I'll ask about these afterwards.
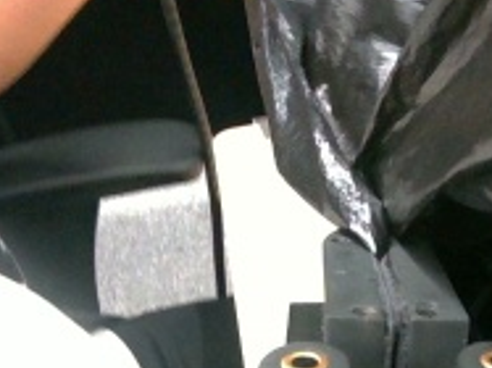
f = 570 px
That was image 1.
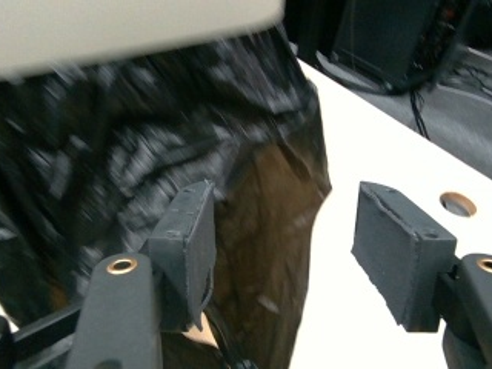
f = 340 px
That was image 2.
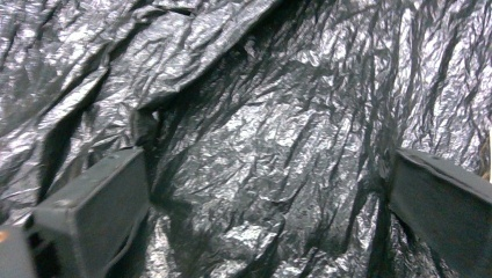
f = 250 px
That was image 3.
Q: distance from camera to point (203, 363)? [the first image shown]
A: 49.8 centimeters
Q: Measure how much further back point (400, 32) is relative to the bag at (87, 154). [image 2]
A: 147.9 centimeters
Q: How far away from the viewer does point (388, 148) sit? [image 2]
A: 51.1 centimeters
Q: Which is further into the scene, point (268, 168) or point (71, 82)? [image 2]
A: Point (268, 168)
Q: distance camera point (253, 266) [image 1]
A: 48.5 centimeters
